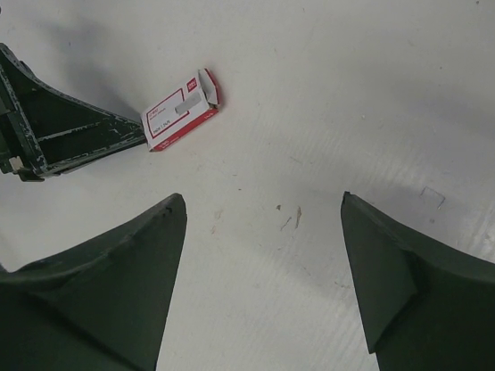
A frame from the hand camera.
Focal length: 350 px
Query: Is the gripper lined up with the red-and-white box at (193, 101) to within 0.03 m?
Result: no
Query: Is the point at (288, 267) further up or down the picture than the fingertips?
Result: down
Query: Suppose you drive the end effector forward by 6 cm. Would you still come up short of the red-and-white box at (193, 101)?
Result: yes
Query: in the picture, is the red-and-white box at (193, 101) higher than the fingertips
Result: yes
